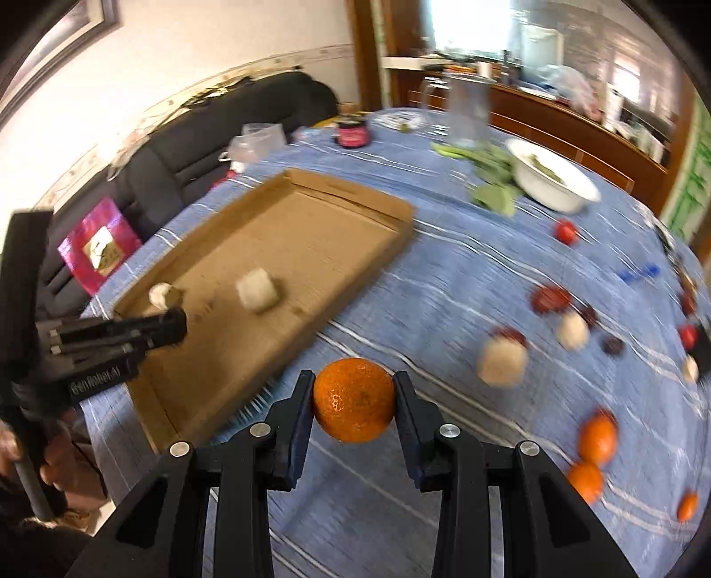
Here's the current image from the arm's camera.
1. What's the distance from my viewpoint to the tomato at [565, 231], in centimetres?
24.0 centimetres from the camera.
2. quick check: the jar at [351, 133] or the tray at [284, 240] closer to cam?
Closer: the tray
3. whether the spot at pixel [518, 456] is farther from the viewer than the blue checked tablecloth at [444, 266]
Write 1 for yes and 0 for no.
0
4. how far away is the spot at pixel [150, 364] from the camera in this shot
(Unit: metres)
That's 0.220 metres.
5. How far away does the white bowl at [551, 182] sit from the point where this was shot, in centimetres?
It's roughly 24.3 centimetres from the lens.
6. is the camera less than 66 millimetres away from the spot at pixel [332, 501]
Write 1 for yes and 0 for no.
0
